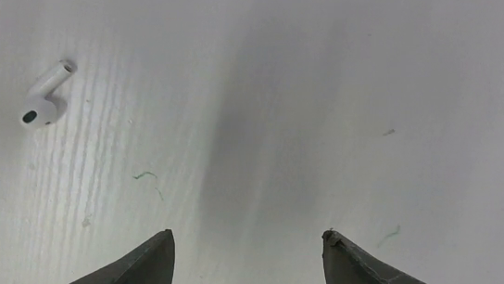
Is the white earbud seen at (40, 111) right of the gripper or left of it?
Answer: left
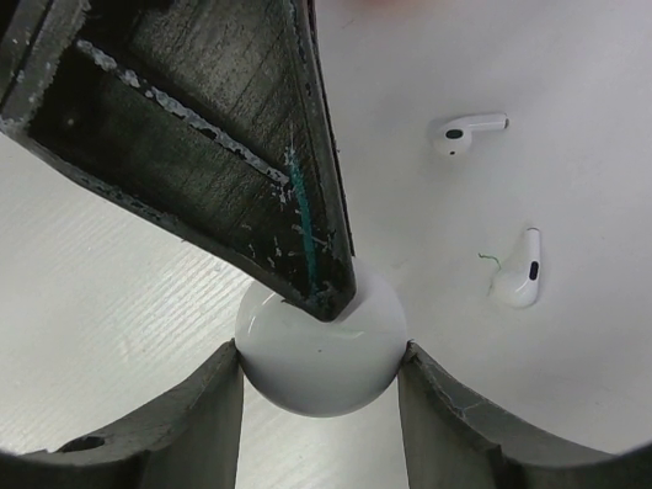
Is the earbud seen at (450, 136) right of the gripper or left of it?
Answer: right
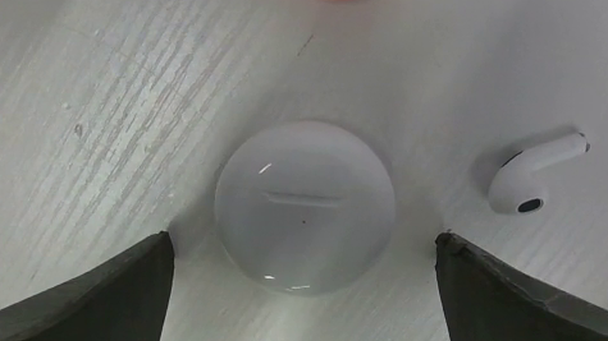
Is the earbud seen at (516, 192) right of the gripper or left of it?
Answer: right
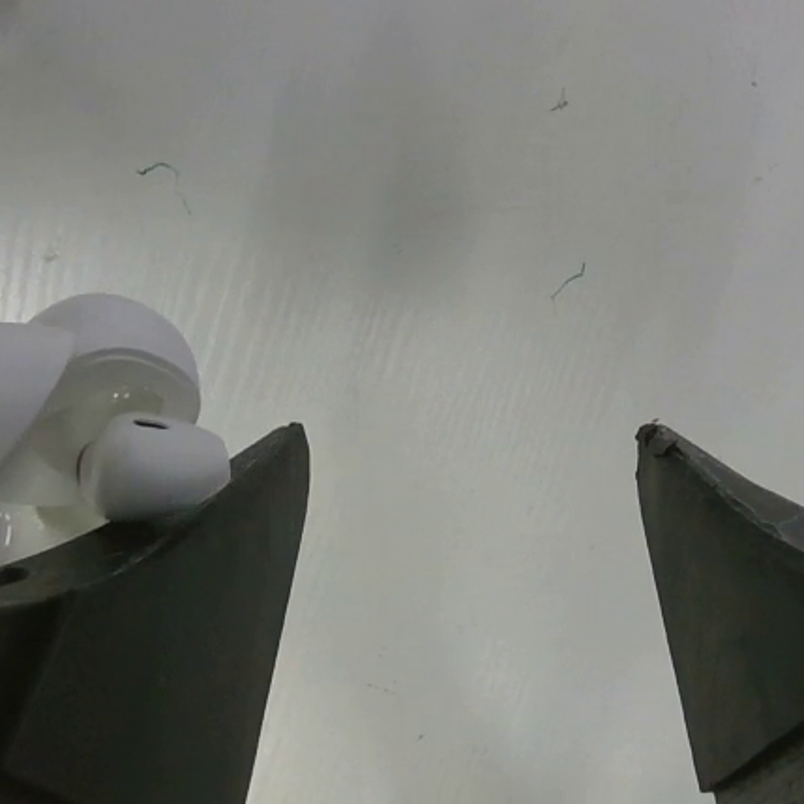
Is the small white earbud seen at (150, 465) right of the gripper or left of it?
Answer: left
